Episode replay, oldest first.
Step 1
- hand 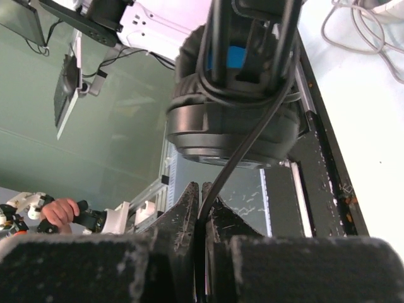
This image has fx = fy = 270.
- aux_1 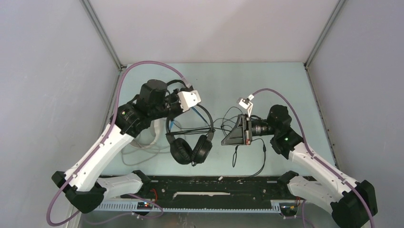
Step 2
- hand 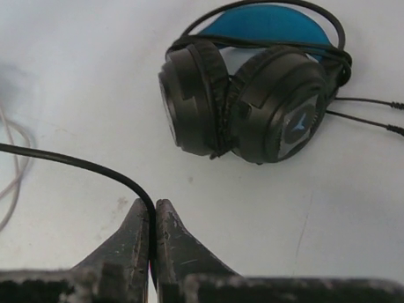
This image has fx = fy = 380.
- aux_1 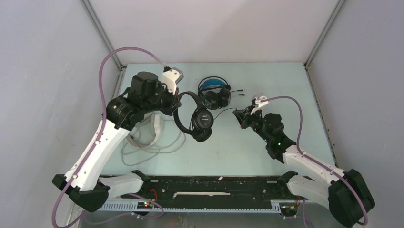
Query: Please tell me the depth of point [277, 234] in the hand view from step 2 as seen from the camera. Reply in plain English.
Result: The camera depth at point [277, 234] in the hand view from step 2 is 32.9 cm.
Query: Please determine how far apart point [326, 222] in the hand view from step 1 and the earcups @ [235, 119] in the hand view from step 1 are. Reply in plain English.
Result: The 3D distance between point [326, 222] in the hand view from step 1 and the earcups @ [235, 119] in the hand view from step 1 comes to 29.8 cm.
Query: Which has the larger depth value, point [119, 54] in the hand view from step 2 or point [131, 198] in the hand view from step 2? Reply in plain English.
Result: Checking point [119, 54] in the hand view from step 2 against point [131, 198] in the hand view from step 2, the farther from the camera turns out to be point [119, 54] in the hand view from step 2.
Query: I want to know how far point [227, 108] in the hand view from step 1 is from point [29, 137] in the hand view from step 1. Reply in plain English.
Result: Measured in 3D, the distance from point [227, 108] in the hand view from step 1 to point [29, 137] in the hand view from step 1 is 162.8 cm.
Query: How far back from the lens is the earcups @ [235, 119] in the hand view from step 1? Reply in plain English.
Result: The earcups @ [235, 119] in the hand view from step 1 is at a depth of 15.1 cm.
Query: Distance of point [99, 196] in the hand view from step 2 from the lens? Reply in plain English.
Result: From the look of it, point [99, 196] in the hand view from step 2 is 37.3 cm from the camera.
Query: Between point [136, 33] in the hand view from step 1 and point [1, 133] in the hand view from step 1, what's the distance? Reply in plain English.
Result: The actual distance between point [136, 33] in the hand view from step 1 and point [1, 133] in the hand view from step 1 is close to 137.6 cm.
